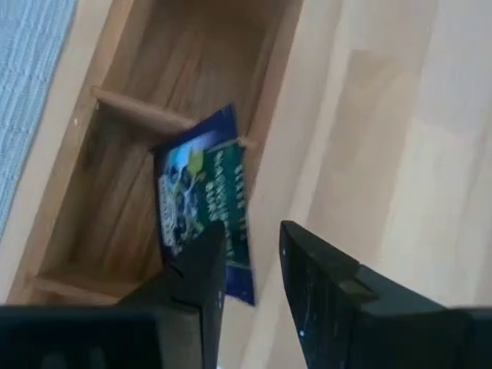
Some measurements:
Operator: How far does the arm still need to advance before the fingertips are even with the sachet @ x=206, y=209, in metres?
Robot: 0.015 m ahead.
